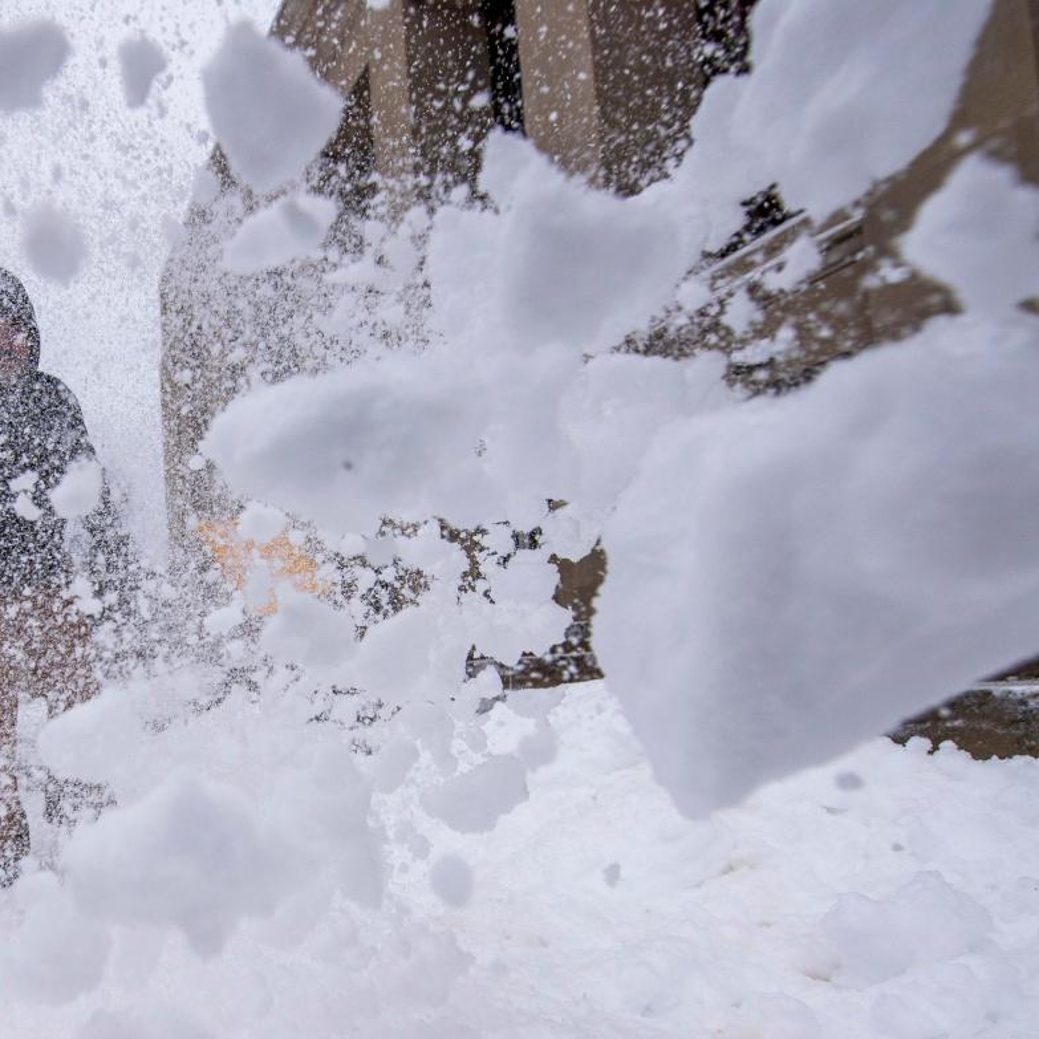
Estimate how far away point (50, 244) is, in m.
2.016
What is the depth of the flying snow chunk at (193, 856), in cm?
112.8
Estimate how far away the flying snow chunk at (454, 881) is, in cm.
148.3
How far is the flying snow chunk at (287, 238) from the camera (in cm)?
172.1
